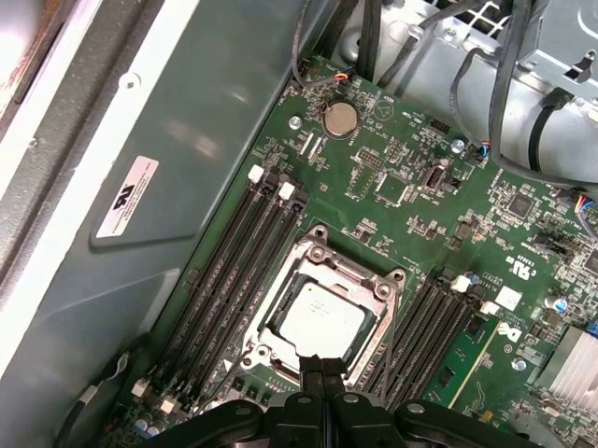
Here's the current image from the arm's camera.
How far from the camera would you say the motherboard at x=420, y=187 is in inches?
9.0

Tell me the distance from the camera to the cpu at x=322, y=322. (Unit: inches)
8.8

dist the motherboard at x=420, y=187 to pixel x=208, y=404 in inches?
7.6

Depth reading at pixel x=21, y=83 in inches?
10.0

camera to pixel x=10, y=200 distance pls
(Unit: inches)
3.3

